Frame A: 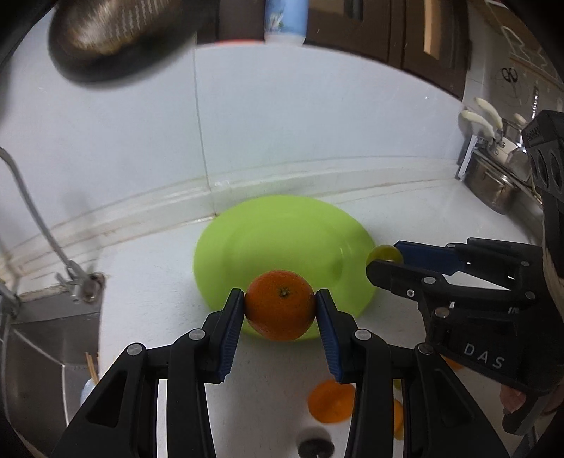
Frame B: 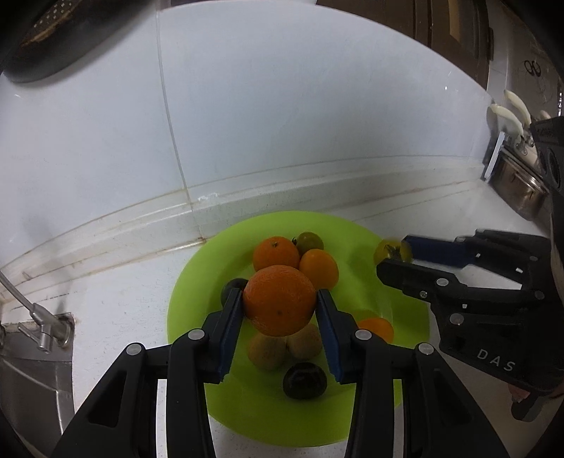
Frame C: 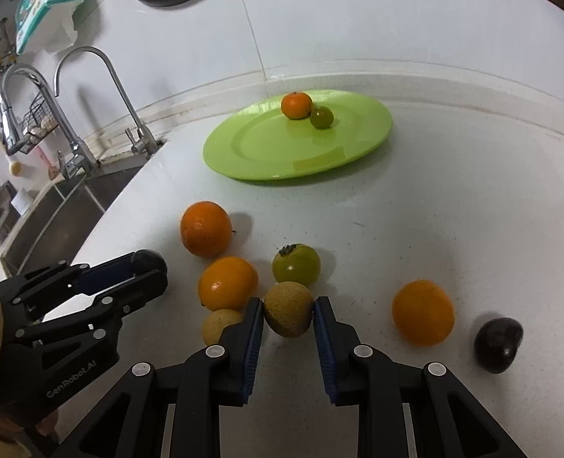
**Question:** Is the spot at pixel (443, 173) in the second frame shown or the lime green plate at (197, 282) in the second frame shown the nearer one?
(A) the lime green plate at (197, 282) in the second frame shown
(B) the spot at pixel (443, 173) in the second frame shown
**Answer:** (A)

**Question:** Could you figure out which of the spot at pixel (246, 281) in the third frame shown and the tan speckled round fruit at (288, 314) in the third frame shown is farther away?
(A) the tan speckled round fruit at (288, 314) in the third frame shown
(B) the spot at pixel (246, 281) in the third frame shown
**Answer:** (B)

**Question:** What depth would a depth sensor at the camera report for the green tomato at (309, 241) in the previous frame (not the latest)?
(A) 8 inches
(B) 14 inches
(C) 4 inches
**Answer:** (A)

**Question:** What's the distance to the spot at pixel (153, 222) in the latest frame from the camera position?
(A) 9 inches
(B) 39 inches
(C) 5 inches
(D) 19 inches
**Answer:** (A)

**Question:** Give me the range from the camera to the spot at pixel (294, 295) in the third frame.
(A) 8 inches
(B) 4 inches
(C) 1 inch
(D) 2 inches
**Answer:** (B)

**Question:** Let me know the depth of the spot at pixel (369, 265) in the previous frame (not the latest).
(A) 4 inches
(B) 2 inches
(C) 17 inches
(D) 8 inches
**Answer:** (D)

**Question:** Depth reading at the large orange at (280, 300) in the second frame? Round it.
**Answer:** 4 inches

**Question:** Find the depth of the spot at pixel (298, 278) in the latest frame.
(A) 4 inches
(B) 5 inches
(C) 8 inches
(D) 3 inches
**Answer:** (B)

